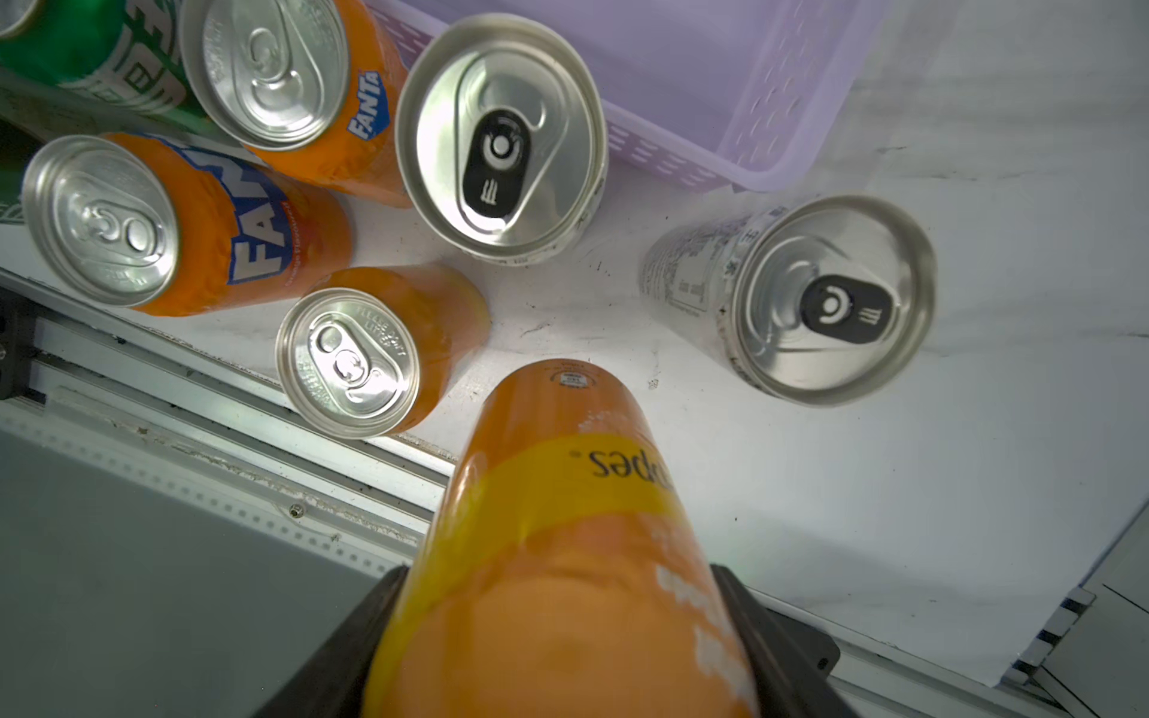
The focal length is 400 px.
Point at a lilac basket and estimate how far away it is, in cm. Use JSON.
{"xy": [724, 81], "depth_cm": 22.4}
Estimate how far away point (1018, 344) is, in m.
0.253
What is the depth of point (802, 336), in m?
0.114
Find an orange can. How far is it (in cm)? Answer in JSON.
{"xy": [173, 230], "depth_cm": 14.3}
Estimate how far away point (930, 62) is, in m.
0.222
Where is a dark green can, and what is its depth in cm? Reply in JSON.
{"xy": [102, 48], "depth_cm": 14.5}
